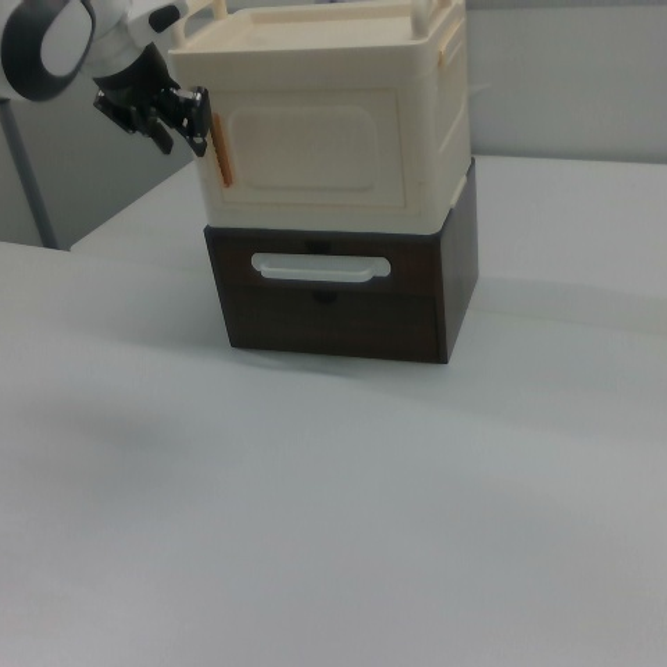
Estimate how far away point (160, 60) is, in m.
0.89
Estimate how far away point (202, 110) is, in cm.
93.1
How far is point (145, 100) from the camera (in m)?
0.90
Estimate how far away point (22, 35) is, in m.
0.71
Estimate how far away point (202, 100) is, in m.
0.93
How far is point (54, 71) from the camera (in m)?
0.74
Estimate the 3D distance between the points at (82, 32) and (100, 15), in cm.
5.3
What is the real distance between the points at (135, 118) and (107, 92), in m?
0.07
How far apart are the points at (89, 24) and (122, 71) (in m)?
0.11
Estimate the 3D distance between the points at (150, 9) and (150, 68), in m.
0.07
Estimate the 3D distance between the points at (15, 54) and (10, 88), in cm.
3.3
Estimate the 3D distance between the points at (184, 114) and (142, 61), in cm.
10.6
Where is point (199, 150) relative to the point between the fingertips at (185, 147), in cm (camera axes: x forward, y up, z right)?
-2.3, -0.8, 2.0
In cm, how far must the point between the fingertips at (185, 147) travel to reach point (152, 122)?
5.1
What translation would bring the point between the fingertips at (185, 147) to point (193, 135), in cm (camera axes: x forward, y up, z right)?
-5.3, 0.3, 1.8
